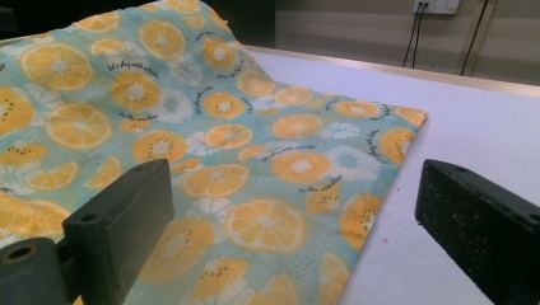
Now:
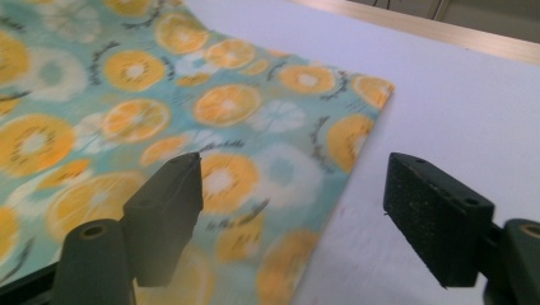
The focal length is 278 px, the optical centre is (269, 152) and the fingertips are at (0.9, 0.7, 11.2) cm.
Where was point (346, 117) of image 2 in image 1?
[393, 129]
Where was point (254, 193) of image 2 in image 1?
[329, 173]
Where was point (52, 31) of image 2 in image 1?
[174, 77]
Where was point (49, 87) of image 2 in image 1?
[169, 113]
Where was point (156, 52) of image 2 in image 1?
[237, 95]
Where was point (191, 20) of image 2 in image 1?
[262, 74]
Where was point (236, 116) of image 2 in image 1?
[304, 132]
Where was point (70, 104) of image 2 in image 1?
[182, 125]
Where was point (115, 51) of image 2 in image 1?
[210, 92]
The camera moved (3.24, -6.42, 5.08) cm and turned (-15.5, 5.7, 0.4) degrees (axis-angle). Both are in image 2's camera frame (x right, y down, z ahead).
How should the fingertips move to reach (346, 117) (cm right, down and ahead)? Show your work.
In image 1: (393, 129)
Lens distortion: small
Corrected for the turn = (393, 129) rotated by (15.5, -5.7, -0.4) degrees = (367, 51)
Shift in y = 51 - 117 = -66 px
Pixels from centre = 51 - 152 = -101 px
Depth = (focal length * move down - pixels from centre * move ahead) / shift = (278 * (-6.42) - (-101) * 5.08) / (-66) = (-1784.76 - (-513.08)) / (-66) = -1271.68 / (-66) = 19.3 cm
Right of the camera = (x - centre x) * depth / focal length = (346 - 269) * 19.3 / 278 = 5.3 cm
Down from the camera = (y - centre y) * depth / focal length = (117 - 152) * 19.3 / 278 = -2.4 cm
From the fingertips = (right, down, depth) - fingertips = (5.3, -2.4, 19.3) - (0.9, 0.7, 11.2) = (4.4, -3.1, 8.1) cm
If I closed now, would that point be between the fingertips? no
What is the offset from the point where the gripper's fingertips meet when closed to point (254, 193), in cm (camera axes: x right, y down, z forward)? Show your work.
In image 1: (329, 173)
Lens distortion: small
Corrected for the turn = (329, 173) rotated by (15.5, -5.7, -0.4) degrees = (301, 97)
Shift in y = 97 - 193 = -96 px
Pixels from centre = 97 - 152 = -55 px
Depth = (focal length * move down - pixels from centre * move ahead) / shift = (278 * (-6.42) - (-55) * 5.08) / (-96) = (-1784.76 - (-279.4)) / (-96) = -1505.36 / (-96) = 15.7 cm
Right of the camera = (x - centre x) * depth / focal length = (254 - 269) * 15.7 / 278 = -0.8 cm
Down from the camera = (y - centre y) * depth / focal length = (193 - 152) * 15.7 / 278 = 2.3 cm
From the fingertips = (right, down, depth) - fingertips = (-0.8, 2.3, 15.7) - (0.9, 0.7, 11.2) = (-1.7, 1.6, 4.5) cm
If I closed now, would that point be between the fingertips? no
